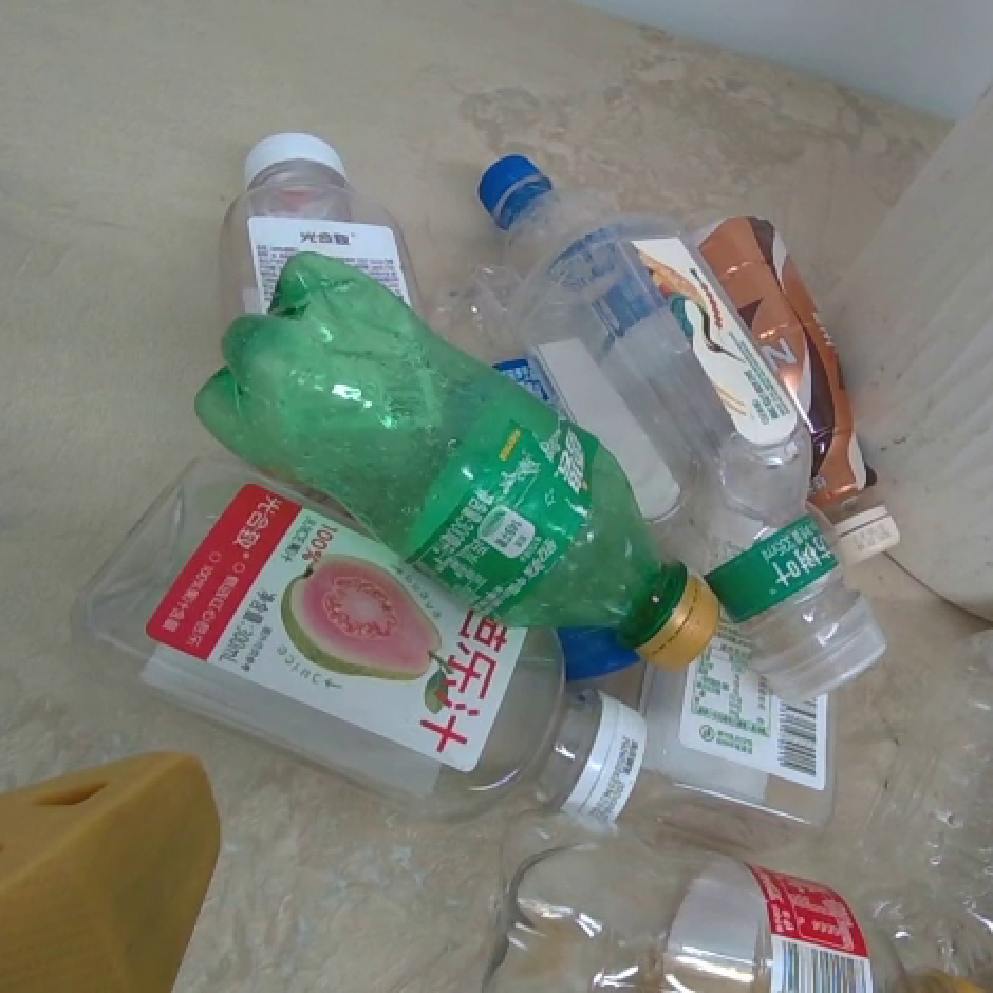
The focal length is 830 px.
Current distance from fingertips to the green bottle? Roughly is fine. Write numbers in words. -> one hundred thirty millimetres
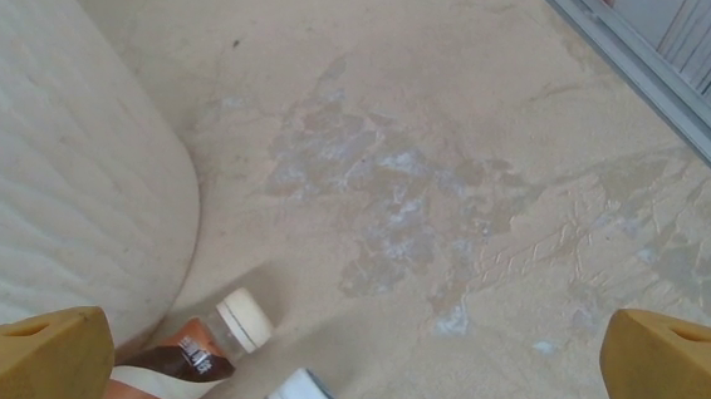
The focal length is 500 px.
Current distance from fingertips to the brown-labelled bottle located at <173, 377>? Roughly is fine. Write numbers in words. -> one hundred eighty-three millimetres
